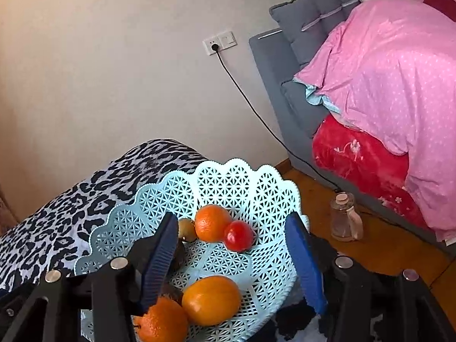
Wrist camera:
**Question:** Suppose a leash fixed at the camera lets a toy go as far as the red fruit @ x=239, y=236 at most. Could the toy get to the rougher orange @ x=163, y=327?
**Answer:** Yes.

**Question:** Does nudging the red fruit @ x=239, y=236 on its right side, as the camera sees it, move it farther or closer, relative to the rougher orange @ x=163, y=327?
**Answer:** Closer.

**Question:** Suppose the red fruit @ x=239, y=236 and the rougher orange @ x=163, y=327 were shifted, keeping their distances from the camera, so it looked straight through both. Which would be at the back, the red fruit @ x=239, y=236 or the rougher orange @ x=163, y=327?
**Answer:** The red fruit.

